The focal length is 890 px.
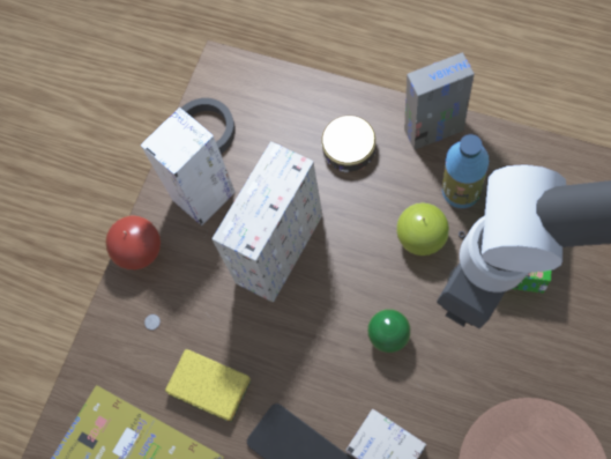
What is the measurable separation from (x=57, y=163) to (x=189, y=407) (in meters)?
1.147

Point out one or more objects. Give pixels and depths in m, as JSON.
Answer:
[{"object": "phone", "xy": [303, 454], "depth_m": 1.240}, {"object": "box", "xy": [189, 165], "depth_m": 1.221}, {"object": "can", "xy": [349, 143], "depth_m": 1.374}]

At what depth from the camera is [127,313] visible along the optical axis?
4.407ft

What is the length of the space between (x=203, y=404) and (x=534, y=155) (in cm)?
63.0

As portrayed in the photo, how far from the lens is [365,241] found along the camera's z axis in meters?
1.353

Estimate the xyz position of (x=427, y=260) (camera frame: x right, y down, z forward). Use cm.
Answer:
(18.5, 4.7, 133.4)

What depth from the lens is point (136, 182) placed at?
7.249 feet

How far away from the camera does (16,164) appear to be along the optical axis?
2.254m

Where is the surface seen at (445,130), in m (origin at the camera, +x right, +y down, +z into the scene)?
(0.217, -0.154, 1.375)

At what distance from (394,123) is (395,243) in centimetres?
20.5

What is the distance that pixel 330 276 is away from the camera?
4.387ft

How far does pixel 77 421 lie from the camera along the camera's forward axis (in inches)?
49.54

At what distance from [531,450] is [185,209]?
24.49 inches

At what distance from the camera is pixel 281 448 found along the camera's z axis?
124.6cm

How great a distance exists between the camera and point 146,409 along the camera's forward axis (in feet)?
4.231
